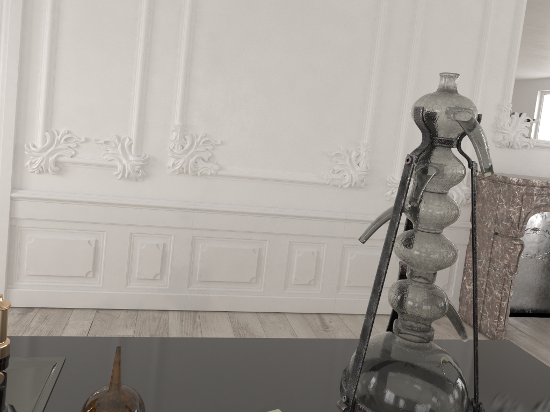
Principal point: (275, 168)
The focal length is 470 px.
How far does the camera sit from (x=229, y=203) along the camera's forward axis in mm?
3492

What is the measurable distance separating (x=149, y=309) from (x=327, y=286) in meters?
1.36

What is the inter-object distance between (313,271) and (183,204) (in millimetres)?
1129

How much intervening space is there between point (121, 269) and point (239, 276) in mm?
852

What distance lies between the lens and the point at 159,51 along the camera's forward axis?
129 inches

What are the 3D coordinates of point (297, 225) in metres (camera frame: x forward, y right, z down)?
(3.60, 0.17, 0.44)

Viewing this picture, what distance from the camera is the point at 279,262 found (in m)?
3.61

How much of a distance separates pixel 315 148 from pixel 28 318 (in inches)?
89.5

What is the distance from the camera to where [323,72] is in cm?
354

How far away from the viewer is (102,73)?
3.21 metres

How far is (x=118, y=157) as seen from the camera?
10.8ft

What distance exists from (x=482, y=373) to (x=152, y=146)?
2.65 metres

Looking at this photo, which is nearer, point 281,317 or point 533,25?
point 281,317

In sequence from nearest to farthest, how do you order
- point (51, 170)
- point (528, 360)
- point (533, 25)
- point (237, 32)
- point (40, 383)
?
point (40, 383) < point (528, 360) < point (51, 170) < point (237, 32) < point (533, 25)

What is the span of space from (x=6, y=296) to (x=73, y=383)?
274 cm

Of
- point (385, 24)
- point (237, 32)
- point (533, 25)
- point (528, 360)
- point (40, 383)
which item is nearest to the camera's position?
point (40, 383)

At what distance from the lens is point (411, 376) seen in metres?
0.75

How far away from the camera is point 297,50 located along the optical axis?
348cm

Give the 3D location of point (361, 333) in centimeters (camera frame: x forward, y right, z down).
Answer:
(79, 14, 27)

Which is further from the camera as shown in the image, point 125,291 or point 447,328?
point 447,328

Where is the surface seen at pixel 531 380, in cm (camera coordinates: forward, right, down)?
(113, 61, 51)

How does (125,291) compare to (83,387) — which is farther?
(125,291)

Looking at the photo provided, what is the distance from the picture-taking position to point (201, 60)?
3.34 m
